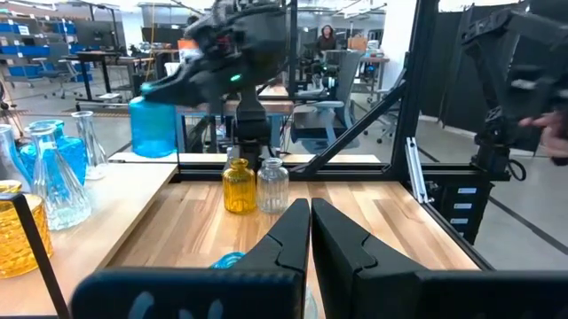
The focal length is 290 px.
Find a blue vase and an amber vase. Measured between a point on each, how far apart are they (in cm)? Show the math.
Blue vase: pixel (69, 144), depth ~ 48.2 cm
Amber vase: pixel (240, 187), depth ~ 54.1 cm
Offset in the image plane ~ 29.1 cm
Depth offset = 54.1 - 48.2 = 5.9 cm
Distance = sqrt(offset in the image plane**2 + depth offset**2) = sqrt(29.1**2 + 5.9**2) = 29.7 cm
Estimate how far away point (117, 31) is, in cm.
459.9
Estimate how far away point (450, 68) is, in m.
3.565
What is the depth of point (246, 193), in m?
0.547
